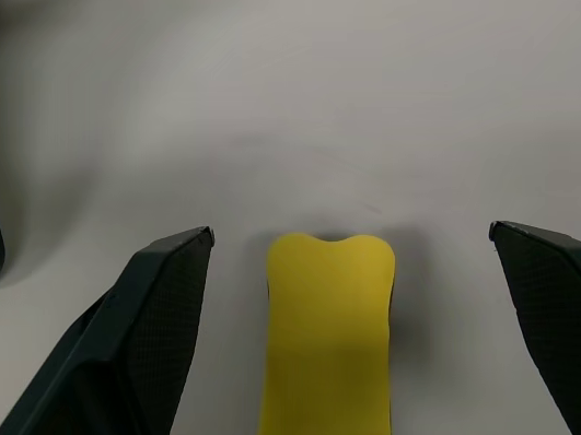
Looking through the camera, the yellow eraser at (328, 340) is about 10.7cm away.
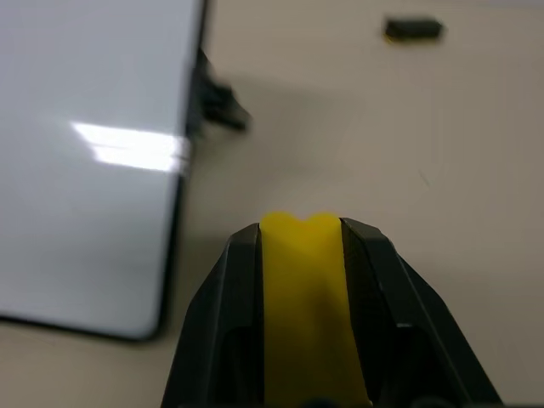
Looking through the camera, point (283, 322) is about 8.4cm away.
